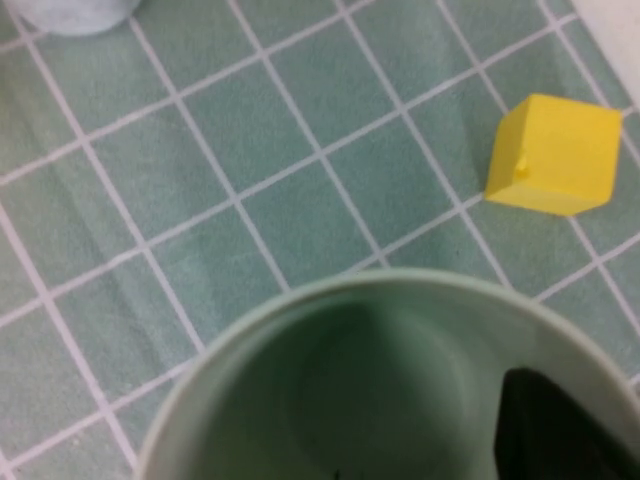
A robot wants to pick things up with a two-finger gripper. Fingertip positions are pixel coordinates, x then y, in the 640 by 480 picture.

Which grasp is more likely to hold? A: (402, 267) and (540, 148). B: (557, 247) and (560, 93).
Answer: B

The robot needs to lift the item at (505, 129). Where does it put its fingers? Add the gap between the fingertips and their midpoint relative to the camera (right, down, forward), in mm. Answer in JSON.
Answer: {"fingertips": [[532, 251], [549, 83]], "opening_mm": 78, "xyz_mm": [102, -36, 271]}

